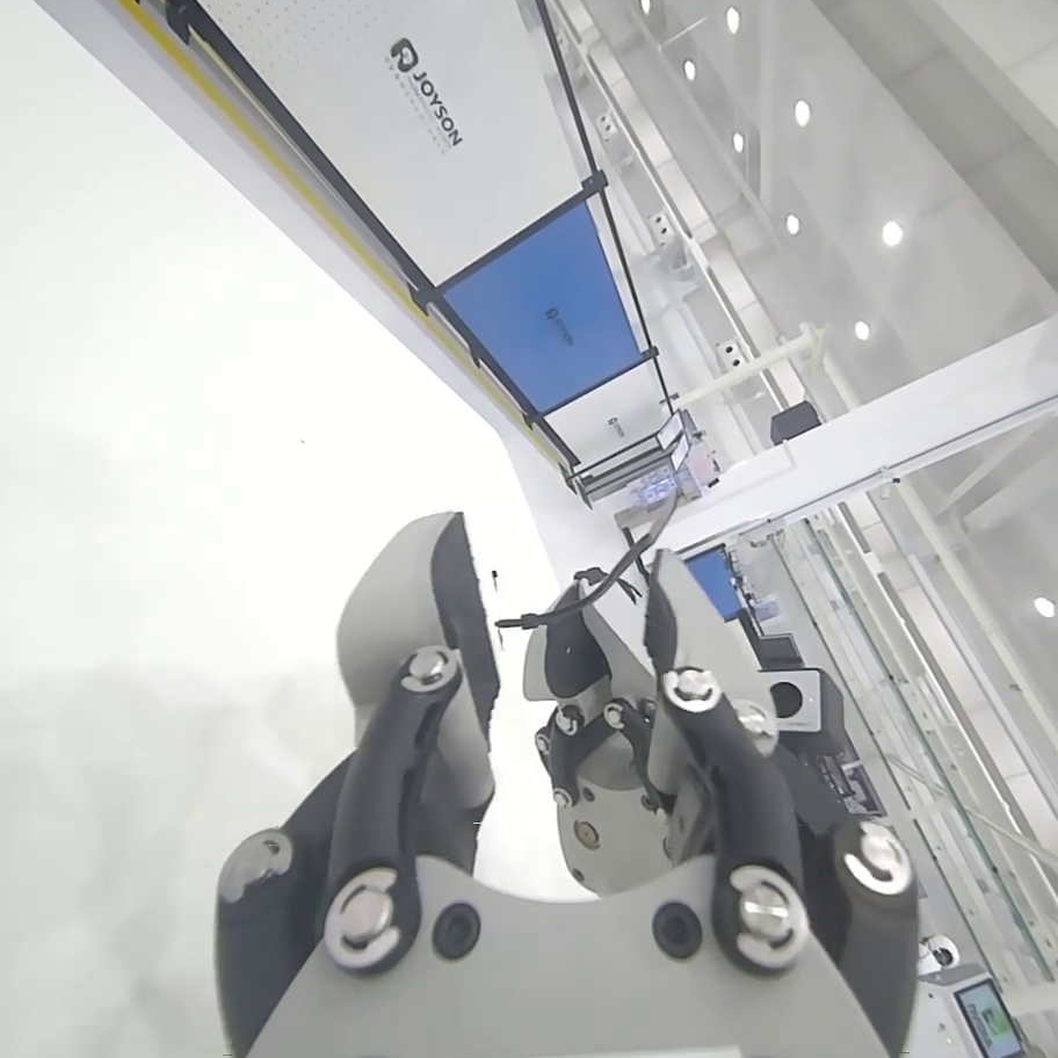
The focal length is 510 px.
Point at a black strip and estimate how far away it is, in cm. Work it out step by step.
Location: (593, 186)
Opposite edges: (439, 295), (605, 177)
Apparent size = √((605 − 439)² + (295 − 177)²) = 204 px
Physical size ≈ 71.9 cm
Distance from the camera = focal length × physical size / apparent size = 510 × 71.9 / 204 = 179.8 cm
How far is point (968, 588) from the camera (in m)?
4.032
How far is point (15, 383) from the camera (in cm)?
18.1
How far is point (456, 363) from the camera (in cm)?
222.0
